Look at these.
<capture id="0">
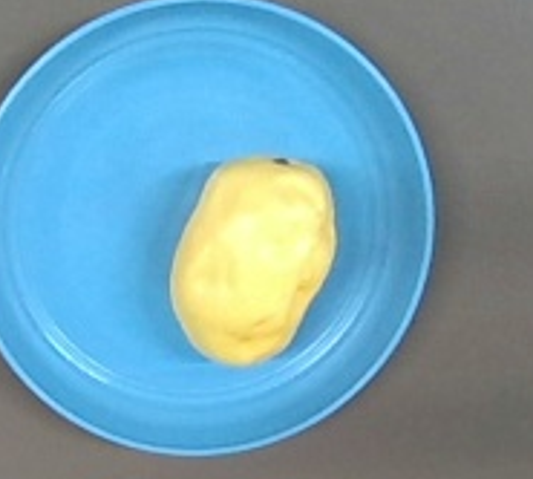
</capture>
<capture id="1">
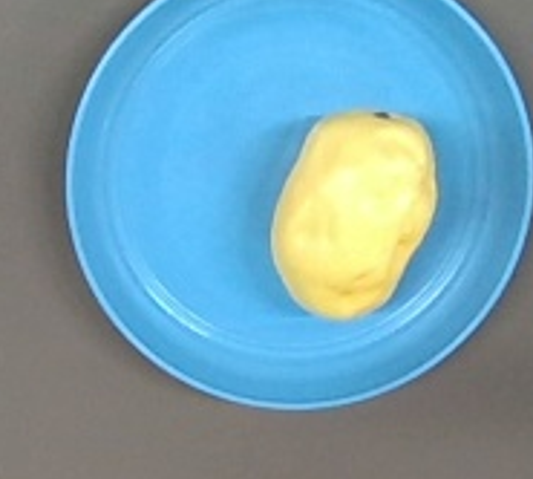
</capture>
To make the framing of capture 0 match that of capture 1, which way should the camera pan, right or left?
left
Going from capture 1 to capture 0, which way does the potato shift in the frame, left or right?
left
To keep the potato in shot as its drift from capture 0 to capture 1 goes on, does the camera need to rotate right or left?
right
